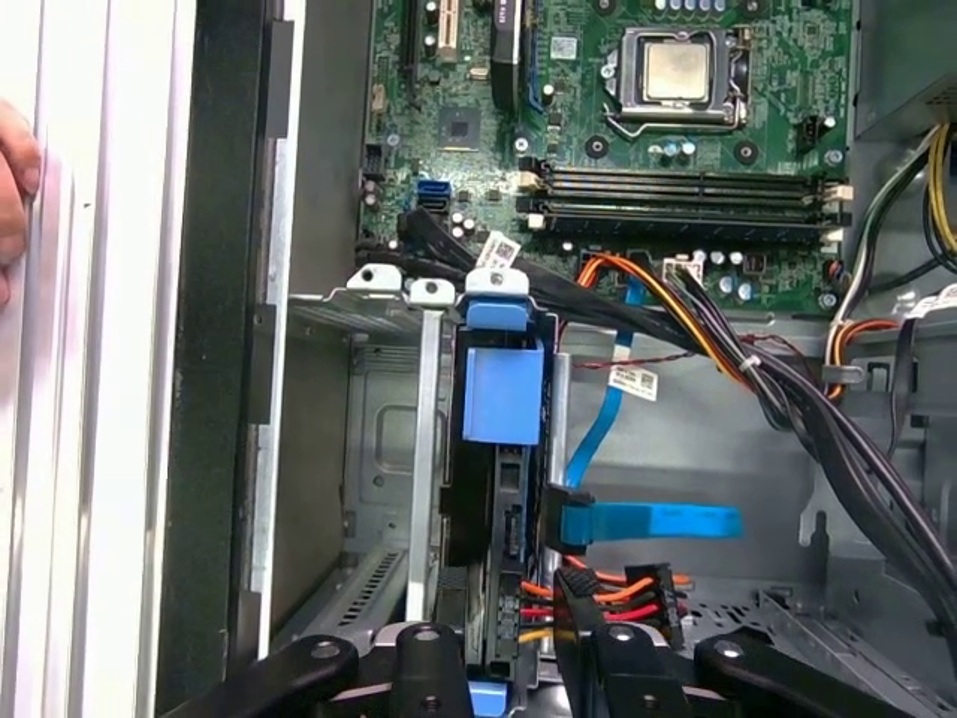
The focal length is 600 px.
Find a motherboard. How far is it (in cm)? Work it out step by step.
Position in the image: (655, 133)
Endpoints: (365, 146), (845, 158)
Apparent size = √((845 - 365)² + (158 - 146)²) = 480 px
True size ≈ 24.3 cm
Depth = focal length · true size / apparent size = 600 · 24.3 / 480 = 30.4 cm
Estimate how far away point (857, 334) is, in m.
0.273
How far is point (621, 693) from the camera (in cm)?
8.9
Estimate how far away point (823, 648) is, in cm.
23.7
